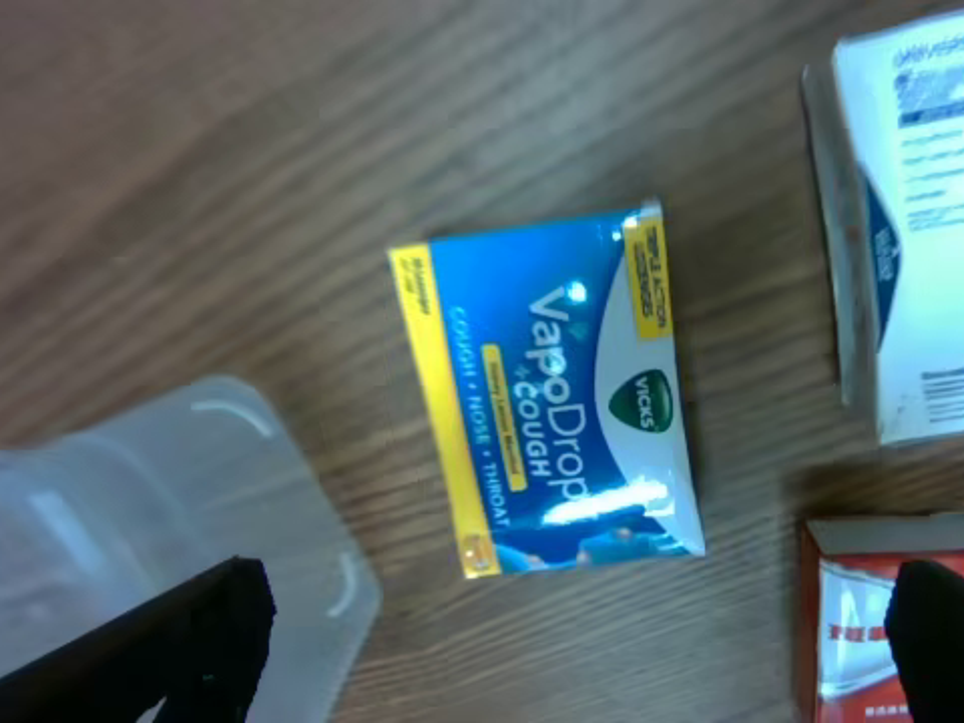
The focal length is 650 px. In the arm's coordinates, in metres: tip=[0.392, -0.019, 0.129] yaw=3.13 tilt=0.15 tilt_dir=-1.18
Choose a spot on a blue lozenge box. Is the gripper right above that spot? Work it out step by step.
Blue lozenge box: at (539, 318)
Going straight down, the gripper lands at: (592, 379)
Offset right in the image ≈ -0.016 m
Offset up in the image ≈ 0.018 m
Image right, in the arm's axes = (cos(yaw), sin(yaw)) = (cos(3.13), sin(3.13)) = (-1.000, 0.012)
Image up, in the arm's axes = (-sin(yaw), cos(yaw)) = (-0.012, -1.000)
Move = offset right * image right + offset up * image up = -0.016 * (-1.000, 0.012) + 0.018 * (-0.012, -1.000) = (0.016, -0.018) m
Target = tip + move = (0.392, -0.019) + (0.016, -0.018) = (0.408, -0.037) m
Length of the move = sqrt(0.016^2 + (-0.018)^2) = 0.024 m
Lined up (within 0.02 m)? 0.024 >= 0.02, so no
